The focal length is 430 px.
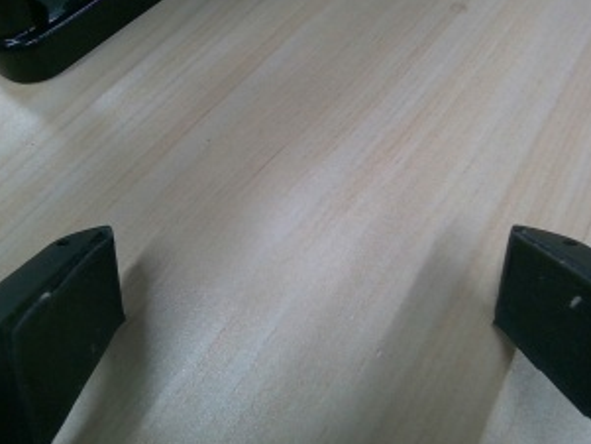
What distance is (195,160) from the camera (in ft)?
0.387

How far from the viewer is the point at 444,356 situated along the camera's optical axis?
0.098m

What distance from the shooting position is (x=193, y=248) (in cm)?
10.6

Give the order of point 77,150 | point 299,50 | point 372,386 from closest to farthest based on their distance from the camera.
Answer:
point 372,386
point 77,150
point 299,50

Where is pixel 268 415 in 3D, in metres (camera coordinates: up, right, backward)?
(-0.041, -0.006, -0.090)

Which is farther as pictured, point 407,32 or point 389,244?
point 407,32

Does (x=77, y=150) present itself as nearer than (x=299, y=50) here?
Yes

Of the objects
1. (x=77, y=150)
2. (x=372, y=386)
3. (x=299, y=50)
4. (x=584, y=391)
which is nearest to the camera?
(x=584, y=391)

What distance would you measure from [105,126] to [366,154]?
0.076 meters

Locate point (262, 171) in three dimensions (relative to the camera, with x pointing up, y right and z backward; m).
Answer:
(0.014, -0.009, -0.118)

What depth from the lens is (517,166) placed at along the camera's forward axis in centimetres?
12.5

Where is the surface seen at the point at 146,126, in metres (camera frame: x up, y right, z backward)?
(0.028, -0.044, -0.122)

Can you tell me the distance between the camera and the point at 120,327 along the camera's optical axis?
0.312ft

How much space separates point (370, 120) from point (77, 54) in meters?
0.095

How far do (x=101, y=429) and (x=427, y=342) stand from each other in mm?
73

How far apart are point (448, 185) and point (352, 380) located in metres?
0.059

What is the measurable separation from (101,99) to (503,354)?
129mm

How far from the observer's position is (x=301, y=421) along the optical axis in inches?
3.54

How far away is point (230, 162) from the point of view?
0.388ft

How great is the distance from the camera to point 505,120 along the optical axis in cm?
13.2

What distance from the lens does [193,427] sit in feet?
0.288

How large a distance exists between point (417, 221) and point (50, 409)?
0.091 metres

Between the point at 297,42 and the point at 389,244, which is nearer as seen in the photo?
the point at 389,244
